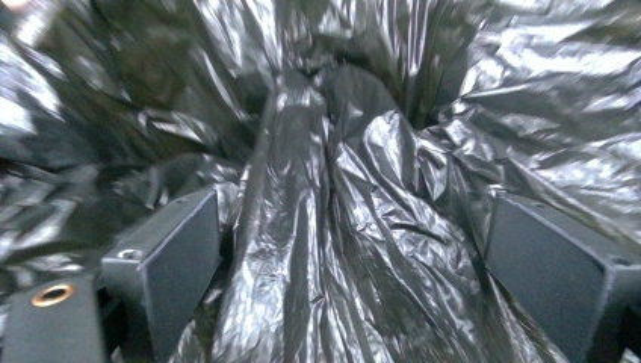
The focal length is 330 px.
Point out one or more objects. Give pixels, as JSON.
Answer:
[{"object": "black bin bag", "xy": [325, 188]}]

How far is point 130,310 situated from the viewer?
63 mm

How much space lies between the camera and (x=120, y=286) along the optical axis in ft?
0.203
